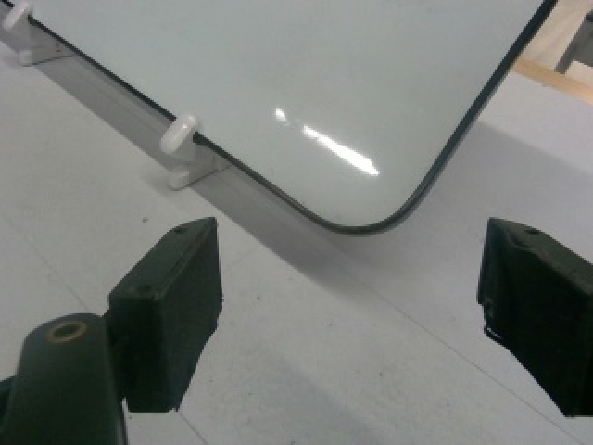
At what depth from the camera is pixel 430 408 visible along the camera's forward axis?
155 mm

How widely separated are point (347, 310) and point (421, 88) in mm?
102

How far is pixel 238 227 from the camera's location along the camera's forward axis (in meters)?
0.208

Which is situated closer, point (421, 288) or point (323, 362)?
point (323, 362)

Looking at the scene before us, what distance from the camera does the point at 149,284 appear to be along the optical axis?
7.1 centimetres

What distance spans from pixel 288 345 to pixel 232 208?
0.268 ft

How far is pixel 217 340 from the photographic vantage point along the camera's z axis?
6.52 inches

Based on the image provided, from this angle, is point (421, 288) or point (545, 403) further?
point (421, 288)

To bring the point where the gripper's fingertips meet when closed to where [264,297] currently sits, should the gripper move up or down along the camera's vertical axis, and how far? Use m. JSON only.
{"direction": "down", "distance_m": 0.027}

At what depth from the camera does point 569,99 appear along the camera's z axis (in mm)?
341

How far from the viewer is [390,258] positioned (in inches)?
8.02

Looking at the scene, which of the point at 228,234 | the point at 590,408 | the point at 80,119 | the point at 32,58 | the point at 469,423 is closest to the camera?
the point at 590,408

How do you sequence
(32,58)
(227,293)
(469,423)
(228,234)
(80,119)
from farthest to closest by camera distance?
(32,58)
(80,119)
(228,234)
(227,293)
(469,423)

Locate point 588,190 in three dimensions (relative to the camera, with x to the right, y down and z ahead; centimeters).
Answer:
(19.5, -2.2, 25.9)

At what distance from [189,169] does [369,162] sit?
0.328ft

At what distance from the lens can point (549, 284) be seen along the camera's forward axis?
0.074m

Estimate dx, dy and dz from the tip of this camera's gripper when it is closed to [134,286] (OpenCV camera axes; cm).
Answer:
(-4.2, 0.5, -4.2)

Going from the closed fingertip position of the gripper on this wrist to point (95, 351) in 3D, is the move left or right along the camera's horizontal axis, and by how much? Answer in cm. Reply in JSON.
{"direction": "left", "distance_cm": 4.4}

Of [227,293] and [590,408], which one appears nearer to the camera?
[590,408]

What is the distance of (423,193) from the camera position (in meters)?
0.162

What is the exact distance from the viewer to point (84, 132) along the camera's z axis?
247mm

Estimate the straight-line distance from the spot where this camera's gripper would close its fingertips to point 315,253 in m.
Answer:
0.089

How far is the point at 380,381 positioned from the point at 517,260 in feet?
0.319

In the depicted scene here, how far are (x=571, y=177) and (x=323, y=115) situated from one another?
0.198 meters

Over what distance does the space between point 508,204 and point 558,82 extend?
25.4 cm

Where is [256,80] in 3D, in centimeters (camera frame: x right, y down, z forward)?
(-1.9, -6.9, 19.7)

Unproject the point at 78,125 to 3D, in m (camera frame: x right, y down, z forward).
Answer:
(-0.133, -0.060, 0.251)
